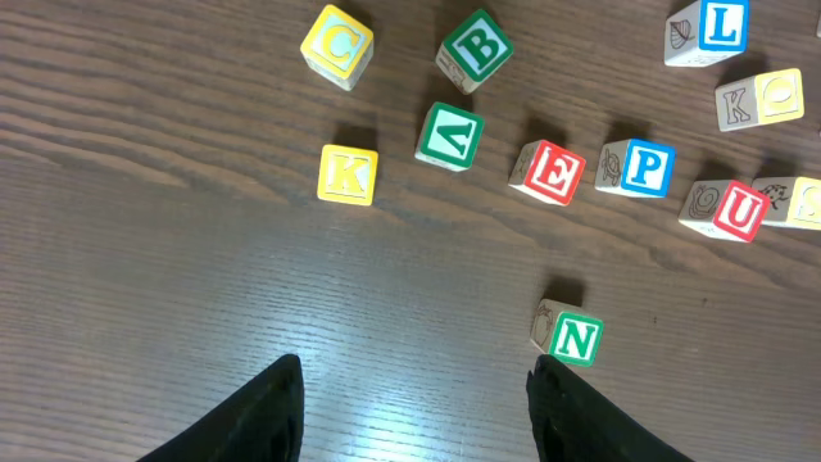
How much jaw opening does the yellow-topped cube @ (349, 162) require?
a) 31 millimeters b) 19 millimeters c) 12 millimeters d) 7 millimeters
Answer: a)
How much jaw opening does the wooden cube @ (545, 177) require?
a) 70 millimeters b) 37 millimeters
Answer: b)
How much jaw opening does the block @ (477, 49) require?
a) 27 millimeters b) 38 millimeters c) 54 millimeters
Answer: b)
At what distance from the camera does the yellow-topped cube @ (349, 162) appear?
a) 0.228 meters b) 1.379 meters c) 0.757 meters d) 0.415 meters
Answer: a)
